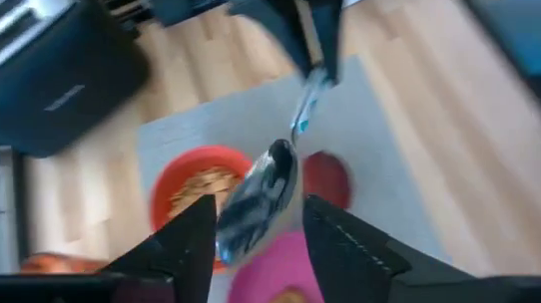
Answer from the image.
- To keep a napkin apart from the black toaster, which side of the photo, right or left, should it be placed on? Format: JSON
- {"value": "right"}
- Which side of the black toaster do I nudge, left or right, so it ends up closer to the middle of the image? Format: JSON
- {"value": "left"}
